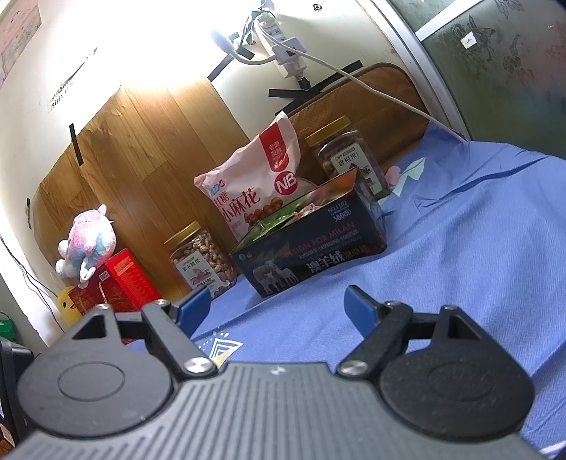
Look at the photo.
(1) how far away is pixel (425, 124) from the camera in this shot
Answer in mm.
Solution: 491
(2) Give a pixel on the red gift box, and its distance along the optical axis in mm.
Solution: (116, 286), 486 mm
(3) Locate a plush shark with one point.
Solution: No plush shark in this image
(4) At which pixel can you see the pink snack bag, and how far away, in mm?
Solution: (255, 188), 476 mm
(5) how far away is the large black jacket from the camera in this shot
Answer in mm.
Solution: No large black jacket in view
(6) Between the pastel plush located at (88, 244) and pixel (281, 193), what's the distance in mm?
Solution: 420
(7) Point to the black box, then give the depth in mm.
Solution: (311, 255), 323 mm
